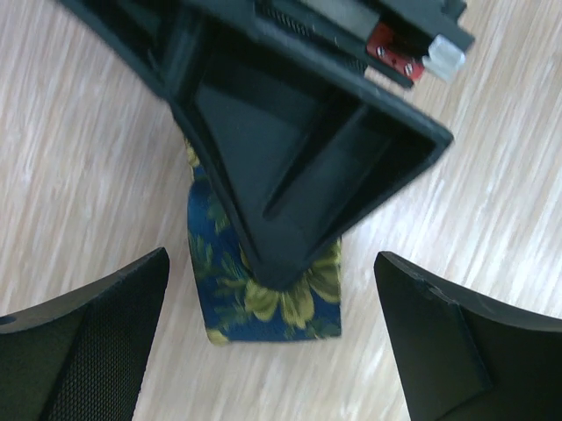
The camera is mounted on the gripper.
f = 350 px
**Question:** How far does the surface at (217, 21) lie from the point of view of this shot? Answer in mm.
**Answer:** 71 mm

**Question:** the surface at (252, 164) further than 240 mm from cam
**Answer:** no

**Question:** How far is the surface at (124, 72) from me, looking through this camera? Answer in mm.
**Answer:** 172 mm

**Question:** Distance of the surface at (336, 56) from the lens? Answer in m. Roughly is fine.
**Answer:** 0.07 m

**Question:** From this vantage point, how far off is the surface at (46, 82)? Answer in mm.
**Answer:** 172 mm

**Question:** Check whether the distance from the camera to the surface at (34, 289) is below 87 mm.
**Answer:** no

